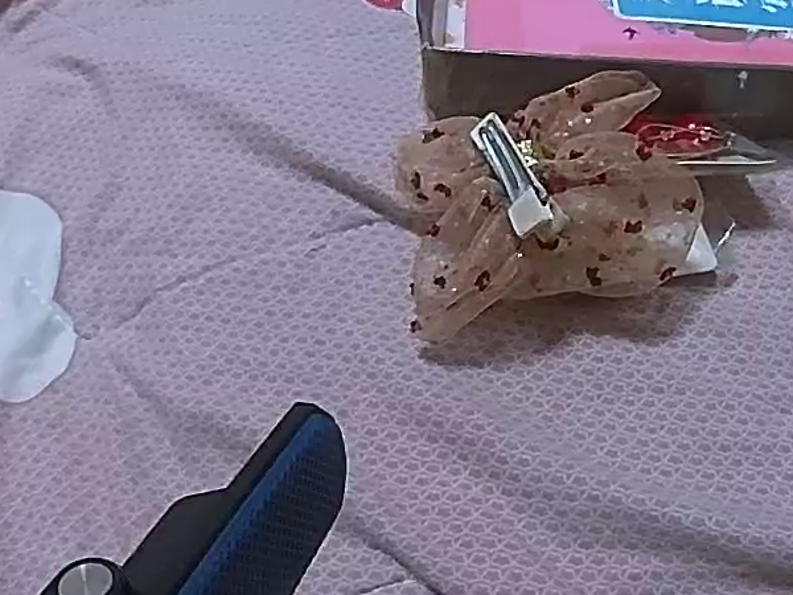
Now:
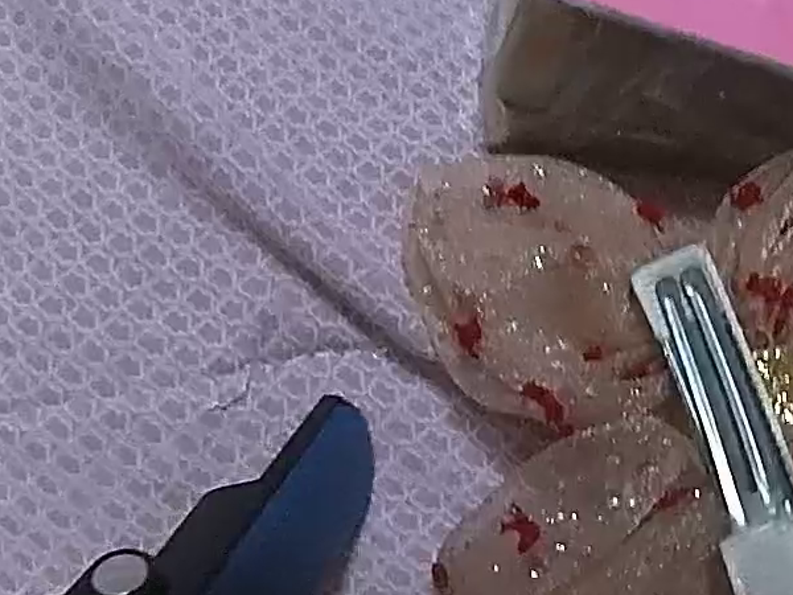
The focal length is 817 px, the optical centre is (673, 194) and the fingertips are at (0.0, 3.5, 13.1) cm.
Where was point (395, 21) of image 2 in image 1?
[383, 96]
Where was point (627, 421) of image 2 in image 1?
[473, 182]
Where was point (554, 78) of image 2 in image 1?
[445, 86]
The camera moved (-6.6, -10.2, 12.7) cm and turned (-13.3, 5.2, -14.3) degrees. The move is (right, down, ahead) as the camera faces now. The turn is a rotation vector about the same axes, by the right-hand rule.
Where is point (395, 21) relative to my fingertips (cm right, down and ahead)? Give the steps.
Same point in image 1: (383, 96)
Lens distortion: large, but it has little effect on this depth
Without the rotation = (383, 96) rotated by (13.3, -5.2, 14.3) degrees = (336, -200)
Shift in y = -200 - 21 = -221 px
Pixels from centre = -200 - 194 = -394 px
Depth = (focal length * move down - pixels from centre * move ahead) / shift = (817 * (-10.2) - (-394) * 12.7) / (-221) = (-8333.4 - (-5003.8)) / (-221) = -3329.6 / (-221) = 15.1 cm
Right of the camera ≈ -5.4 cm
Down from the camera ≈ -3.4 cm
Offset = (right, down, depth) - fingertips = (-5.4, -3.4, 15.1) - (0.0, 3.5, 13.1) = (-5.4, -6.9, 2.0) cm
If I closed now, would that point be between the fingertips? no
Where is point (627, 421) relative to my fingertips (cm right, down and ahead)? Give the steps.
Same point in image 1: (473, 182)
Lens distortion: small
Without the rotation = (473, 182) rotated by (13.3, -5.2, 14.3) degrees = (418, -76)
Shift in y = -76 - 421 = -497 px
Pixels from centre = -76 - 194 = -270 px
Depth = (focal length * move down - pixels from centre * move ahead) / shift = (817 * (-10.2) - (-270) * 12.7) / (-497) = (-8333.4 - (-3429)) / (-497) = -4904.4 / (-497) = 9.9 cm
Right of the camera = (x - centre x) * depth / focal length = (627 - 673) * 9.9 / 817 = -0.6 cm
Down from the camera = (y - centre y) * depth / focal length = (421 - 194) * 9.9 / 817 = 2.8 cm
Offset = (right, down, depth) - fingertips = (-0.6, 2.8, 9.9) - (0.0, 3.5, 13.1) = (-0.6, -0.7, -3.2) cm
If I closed now, would that point be between the fingertips? maybe
